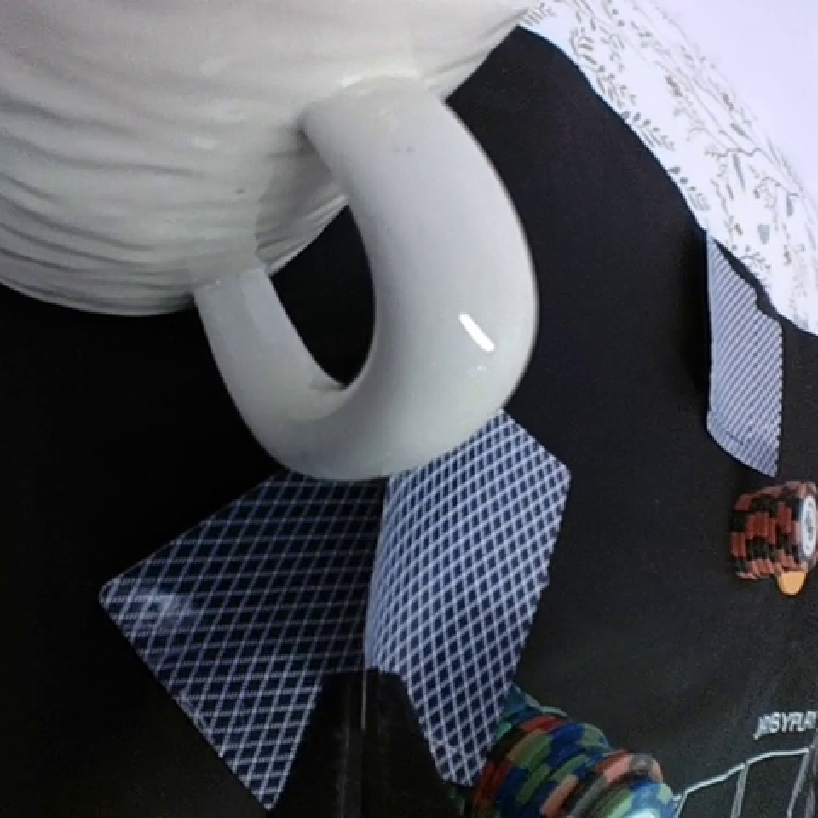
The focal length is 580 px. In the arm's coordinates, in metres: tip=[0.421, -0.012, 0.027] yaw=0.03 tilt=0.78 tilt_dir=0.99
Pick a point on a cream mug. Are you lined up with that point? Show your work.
Cream mug: at (118, 157)
Where the gripper would land if lowered vertically: (311, 666)
Offset right in the picture: about -0.048 m
Offset up in the picture: about 0.069 m
Picture right, in the arm's axes = (cos(yaw), sin(yaw)) = (cos(0.03), sin(0.03)) = (1.000, 0.030)
Picture up, in the arm's axes = (-sin(yaw), cos(yaw)) = (-0.030, 1.000)
Move = offset right * picture right + offset up * picture up = -0.048 * (1.000, 0.030) + 0.069 * (-0.030, 1.000) = (-0.050, 0.068) m
New position = tip + move = (0.421, -0.012) + (-0.050, 0.068) = (0.371, 0.056) m
Distance to move = sqrt((-0.050)^2 + 0.068^2) = 0.084 m
Lined up (within 0.02 m)? 0.084 >= 0.02, so no
